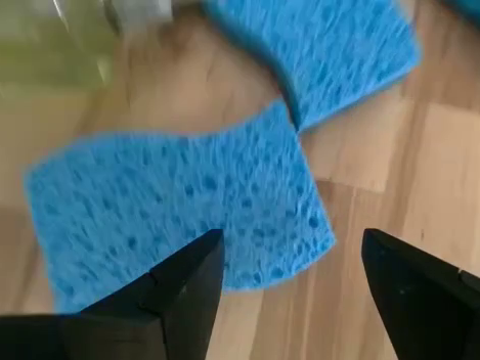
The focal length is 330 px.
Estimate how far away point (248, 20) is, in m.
0.142
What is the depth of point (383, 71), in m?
0.144
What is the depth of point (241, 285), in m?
0.123
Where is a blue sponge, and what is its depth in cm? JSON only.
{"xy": [132, 190], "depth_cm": 12.4}
